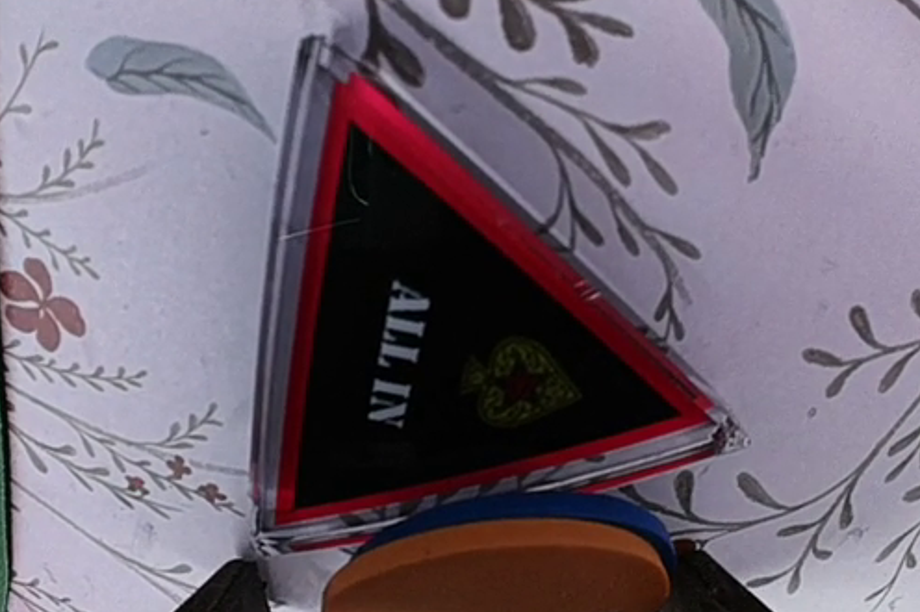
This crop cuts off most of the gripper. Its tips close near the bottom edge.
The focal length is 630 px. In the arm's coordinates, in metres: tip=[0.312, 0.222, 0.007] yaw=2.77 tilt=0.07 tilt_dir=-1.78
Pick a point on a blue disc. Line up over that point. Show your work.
Blue disc: pixel (514, 510)
Spot straight below the gripper: (466, 591)
Gap right in the picture ≈ 0.006 m
Gap up in the picture ≈ 0.028 m
Picture right, in the arm's axes = (cos(yaw), sin(yaw)) = (cos(2.77), sin(2.77)) = (-0.932, 0.363)
Picture up, in the arm's axes = (-sin(yaw), cos(yaw)) = (-0.363, -0.932)
Move = gap right · picture right + gap up · picture up = 0.006 · (-0.932, 0.363) + 0.028 · (-0.363, -0.932) = (-0.016, -0.024) m
Target = tip + move = (0.312, 0.222) + (-0.016, -0.024) = (0.296, 0.198) m
Length of the move = √((-0.016)² + (-0.024)²) = 0.029 m
Lined up before moving (within 0.02 m)? 0.029 ≥ 0.02, so no
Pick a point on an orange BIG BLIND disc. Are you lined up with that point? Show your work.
Orange BIG BLIND disc: pixel (492, 598)
Spot straight below the gripper: (466, 591)
Gap right in the picture ≈ 0.004 m
Gap up in the picture ≈ 0.015 m
Picture right, in the arm's axes = (cos(yaw), sin(yaw)) = (cos(2.77), sin(2.77)) = (-0.932, 0.363)
Picture up, in the arm's axes = (-sin(yaw), cos(yaw)) = (-0.363, -0.932)
Move = gap right · picture right + gap up · picture up = 0.004 · (-0.932, 0.363) + 0.015 · (-0.363, -0.932) = (-0.009, -0.013) m
Target = tip + move = (0.312, 0.222) + (-0.009, -0.013) = (0.303, 0.209) m
Length of the move = √((-0.009)² + (-0.013)²) = 0.016 m
Lined up (within 0.02 m)? 0.016 < 0.02, so yes
